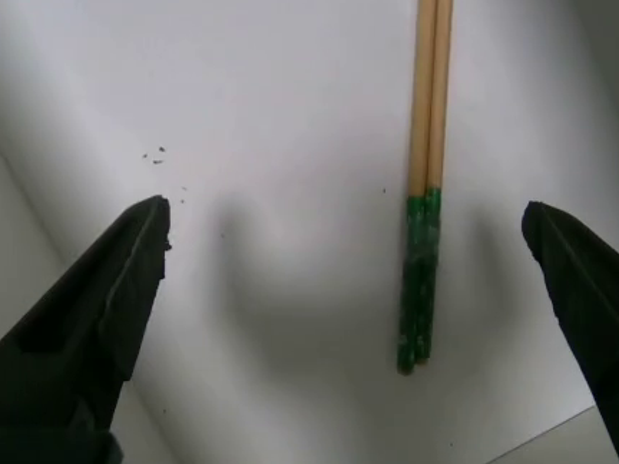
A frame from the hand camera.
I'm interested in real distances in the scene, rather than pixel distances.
Q: Distance of point (477, 353) relative to point (341, 36)?
A: 148 mm
Q: Judge whether point (320, 268) lies more than 83 mm away from the camera.
A: Yep
Q: Point (477, 353) is how far from the camera?
A: 205 mm
Q: If I'm looking through this camera, how far away is point (353, 162)?
A: 195 mm
Q: Tell me the distance between the camera and point (294, 25).
A: 188 mm
Q: Distance of point (341, 36) from the lens?
A: 189 mm
Q: the depth at point (229, 29)?
A: 188 mm
Q: How distant is point (353, 162) from point (229, 29)?
A: 74 mm
